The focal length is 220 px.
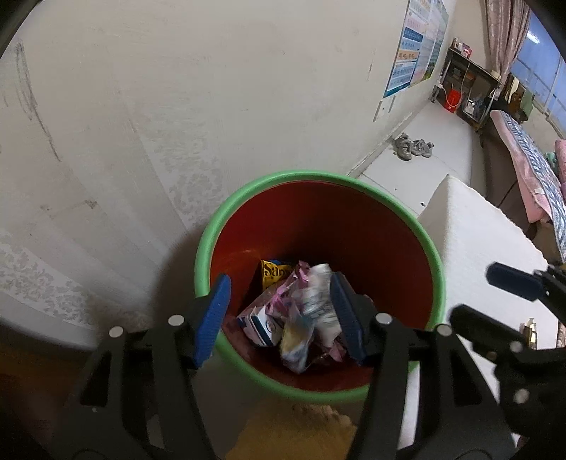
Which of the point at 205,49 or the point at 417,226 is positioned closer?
the point at 205,49

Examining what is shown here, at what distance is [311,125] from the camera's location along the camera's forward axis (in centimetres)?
39.4

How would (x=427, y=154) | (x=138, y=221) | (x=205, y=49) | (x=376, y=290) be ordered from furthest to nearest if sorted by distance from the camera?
(x=427, y=154)
(x=376, y=290)
(x=138, y=221)
(x=205, y=49)

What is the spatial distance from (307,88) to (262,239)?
254 millimetres

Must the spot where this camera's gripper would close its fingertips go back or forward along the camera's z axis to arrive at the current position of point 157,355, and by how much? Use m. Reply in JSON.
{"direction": "back", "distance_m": 0.078}

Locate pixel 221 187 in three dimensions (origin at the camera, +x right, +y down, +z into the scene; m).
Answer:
(-0.090, -0.053, 0.316)

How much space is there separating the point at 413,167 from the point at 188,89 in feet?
3.85

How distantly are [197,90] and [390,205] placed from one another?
0.824 feet

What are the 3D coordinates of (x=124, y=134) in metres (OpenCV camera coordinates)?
(-0.147, -0.083, 0.151)

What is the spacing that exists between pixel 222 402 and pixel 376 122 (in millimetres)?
1029

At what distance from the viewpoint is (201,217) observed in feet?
1.05

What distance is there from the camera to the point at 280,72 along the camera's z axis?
0.24 meters

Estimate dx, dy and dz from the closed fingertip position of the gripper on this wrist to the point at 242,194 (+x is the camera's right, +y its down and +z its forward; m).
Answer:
(-0.039, -0.064, 0.084)

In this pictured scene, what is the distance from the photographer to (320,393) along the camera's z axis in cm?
12.9

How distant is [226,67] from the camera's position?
18.6 centimetres

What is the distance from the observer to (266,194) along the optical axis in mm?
240

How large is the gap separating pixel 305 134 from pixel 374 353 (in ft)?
1.33

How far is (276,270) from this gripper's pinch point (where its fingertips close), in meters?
0.22

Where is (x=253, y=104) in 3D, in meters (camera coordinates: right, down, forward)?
(-0.037, -0.155, 0.255)

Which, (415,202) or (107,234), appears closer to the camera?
(107,234)

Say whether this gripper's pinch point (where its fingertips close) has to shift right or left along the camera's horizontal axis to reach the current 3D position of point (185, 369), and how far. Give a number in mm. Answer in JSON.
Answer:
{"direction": "left", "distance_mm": 31}

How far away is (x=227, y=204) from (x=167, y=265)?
7.75 inches

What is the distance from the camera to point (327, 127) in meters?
0.45

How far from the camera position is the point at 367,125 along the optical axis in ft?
2.12

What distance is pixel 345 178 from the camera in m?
0.25

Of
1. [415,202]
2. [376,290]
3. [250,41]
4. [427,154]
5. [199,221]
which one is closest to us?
[250,41]
